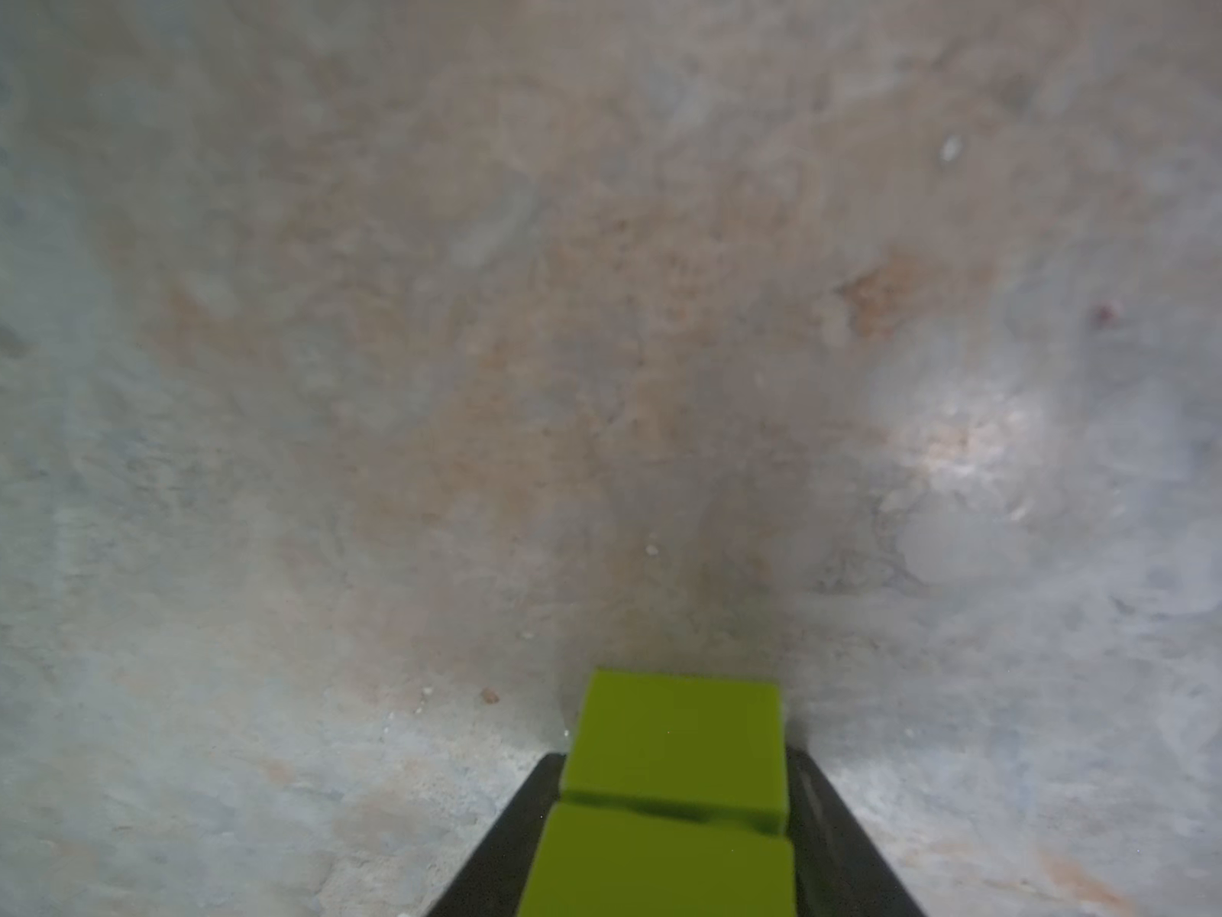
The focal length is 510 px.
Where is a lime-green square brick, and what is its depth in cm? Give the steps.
Position in the image: (619, 864)
Endpoints: (535, 859), (792, 859)
Apparent span = 792 - 535 = 257 px
Actual span ≈ 3.3 cm
Depth = focal length * actual span / apparent span = 510 * 3.3 / 257 = 6.5 cm
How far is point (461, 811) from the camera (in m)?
0.11
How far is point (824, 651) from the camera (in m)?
0.07
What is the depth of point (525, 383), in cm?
6.0
